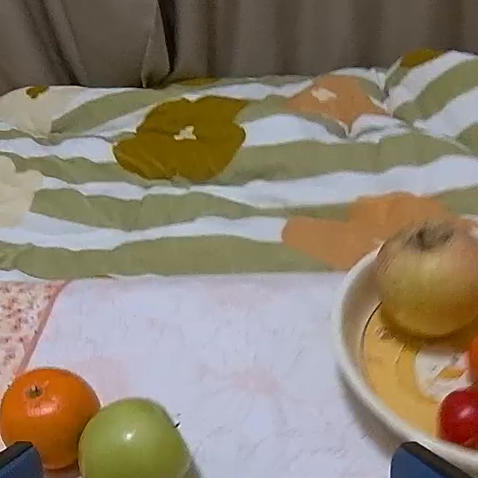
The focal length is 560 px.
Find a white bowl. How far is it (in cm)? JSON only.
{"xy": [354, 371], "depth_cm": 28.7}
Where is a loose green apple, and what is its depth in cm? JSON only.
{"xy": [132, 451], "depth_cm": 25.5}
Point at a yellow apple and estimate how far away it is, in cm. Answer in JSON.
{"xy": [432, 279], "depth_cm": 30.2}
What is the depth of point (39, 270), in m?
0.80
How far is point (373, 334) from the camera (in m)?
0.34
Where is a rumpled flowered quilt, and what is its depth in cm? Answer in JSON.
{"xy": [175, 176], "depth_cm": 95.7}
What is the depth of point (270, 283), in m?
0.41
